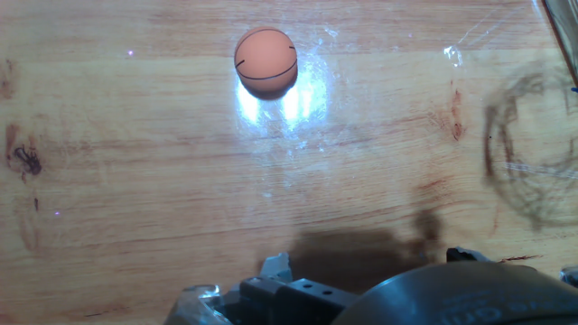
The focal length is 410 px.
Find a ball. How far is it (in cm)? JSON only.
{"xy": [265, 53], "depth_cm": 36.7}
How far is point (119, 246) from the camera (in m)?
0.429
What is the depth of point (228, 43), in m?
0.422
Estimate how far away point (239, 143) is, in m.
0.426
